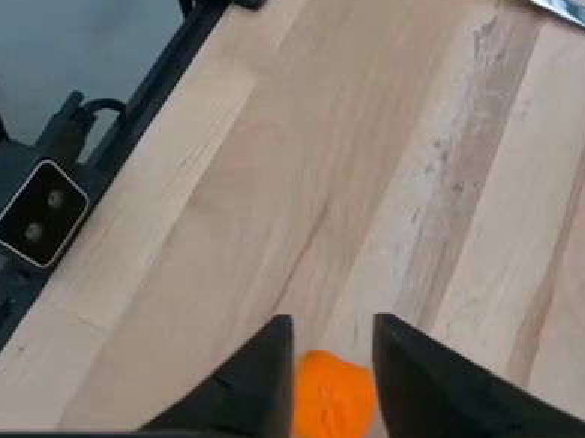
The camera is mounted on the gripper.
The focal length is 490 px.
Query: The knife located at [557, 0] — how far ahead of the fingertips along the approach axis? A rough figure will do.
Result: Still 0.23 m.
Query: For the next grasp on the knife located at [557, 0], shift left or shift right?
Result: The knife located at [557, 0]? right.
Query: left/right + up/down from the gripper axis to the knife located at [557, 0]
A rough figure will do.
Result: Move 0.16 m to the right and 0.10 m up.
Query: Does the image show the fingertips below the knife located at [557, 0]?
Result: Yes.
